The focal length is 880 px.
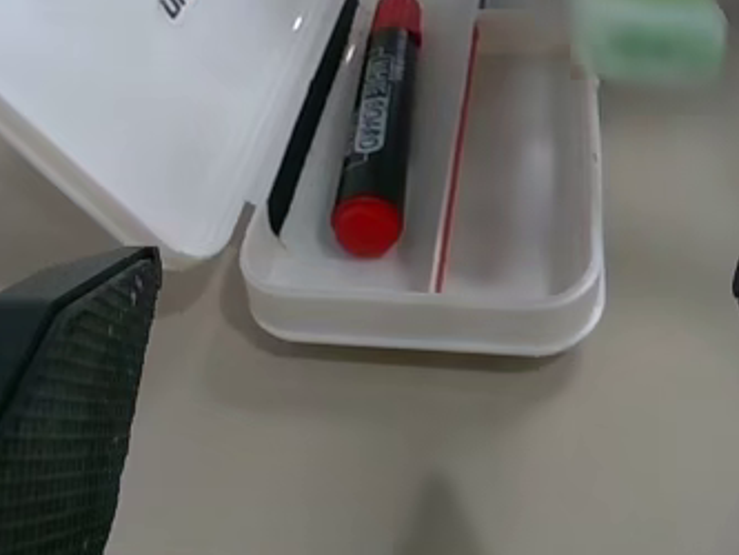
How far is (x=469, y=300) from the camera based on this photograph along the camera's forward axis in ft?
0.600

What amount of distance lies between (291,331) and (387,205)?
38 millimetres

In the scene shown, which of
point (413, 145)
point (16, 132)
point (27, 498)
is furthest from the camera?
point (413, 145)

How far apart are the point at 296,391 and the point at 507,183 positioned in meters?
0.083

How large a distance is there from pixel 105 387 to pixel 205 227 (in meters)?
0.121

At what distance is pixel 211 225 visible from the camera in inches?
8.13

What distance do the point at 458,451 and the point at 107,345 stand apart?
10.7 centimetres

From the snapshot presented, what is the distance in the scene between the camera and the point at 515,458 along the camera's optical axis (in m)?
0.177

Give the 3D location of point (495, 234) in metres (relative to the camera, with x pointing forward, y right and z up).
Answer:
(0.221, 0.032, 0.011)

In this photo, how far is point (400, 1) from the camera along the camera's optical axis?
0.277 meters

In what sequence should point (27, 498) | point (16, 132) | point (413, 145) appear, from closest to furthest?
point (27, 498) < point (16, 132) < point (413, 145)

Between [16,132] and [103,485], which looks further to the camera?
[16,132]

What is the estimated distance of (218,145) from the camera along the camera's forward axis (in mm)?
214

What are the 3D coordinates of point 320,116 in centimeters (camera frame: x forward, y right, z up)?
(25.4, -1.4, 4.7)

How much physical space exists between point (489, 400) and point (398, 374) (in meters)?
0.021

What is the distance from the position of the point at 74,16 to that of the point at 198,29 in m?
0.038

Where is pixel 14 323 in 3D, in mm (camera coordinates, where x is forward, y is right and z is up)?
(74, -30, -4)

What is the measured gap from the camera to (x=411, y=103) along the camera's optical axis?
0.241 metres

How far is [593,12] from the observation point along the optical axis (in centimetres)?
18.7

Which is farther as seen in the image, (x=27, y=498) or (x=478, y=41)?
(x=478, y=41)

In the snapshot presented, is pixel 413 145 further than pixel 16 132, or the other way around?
pixel 413 145

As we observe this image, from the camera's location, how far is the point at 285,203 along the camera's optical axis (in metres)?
0.224

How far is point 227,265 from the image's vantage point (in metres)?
0.226
